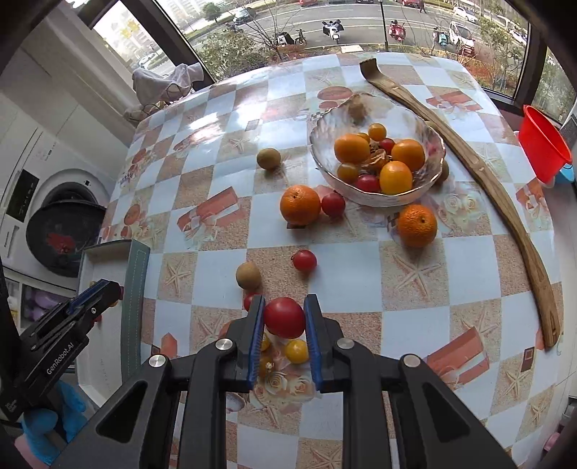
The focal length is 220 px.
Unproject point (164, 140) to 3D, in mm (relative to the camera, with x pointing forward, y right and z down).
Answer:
(374, -245, -219)

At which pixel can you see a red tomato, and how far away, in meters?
(283, 317), 0.106 meters

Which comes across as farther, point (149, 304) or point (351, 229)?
point (149, 304)

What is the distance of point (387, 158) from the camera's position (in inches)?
7.24

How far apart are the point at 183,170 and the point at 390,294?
0.329 meters

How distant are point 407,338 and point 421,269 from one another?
0.062 m

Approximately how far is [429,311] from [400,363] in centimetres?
12.8

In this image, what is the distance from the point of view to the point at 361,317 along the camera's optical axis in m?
0.175

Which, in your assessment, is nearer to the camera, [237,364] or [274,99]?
[237,364]

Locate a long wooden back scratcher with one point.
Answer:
[505, 202]

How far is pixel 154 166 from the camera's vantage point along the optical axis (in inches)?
13.84

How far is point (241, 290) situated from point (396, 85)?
0.349m

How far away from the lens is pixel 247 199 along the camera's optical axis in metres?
0.251

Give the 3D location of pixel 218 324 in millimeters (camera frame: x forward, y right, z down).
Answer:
(214, -67, 81)

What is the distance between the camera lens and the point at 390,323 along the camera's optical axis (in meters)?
0.165

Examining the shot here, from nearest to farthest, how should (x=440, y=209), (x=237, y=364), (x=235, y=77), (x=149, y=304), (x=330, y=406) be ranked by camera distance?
1. (x=237, y=364)
2. (x=330, y=406)
3. (x=440, y=209)
4. (x=149, y=304)
5. (x=235, y=77)

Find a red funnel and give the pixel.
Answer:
(545, 148)

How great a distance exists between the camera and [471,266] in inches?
5.96

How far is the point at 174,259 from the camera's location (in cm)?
26.1

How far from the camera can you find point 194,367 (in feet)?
0.201
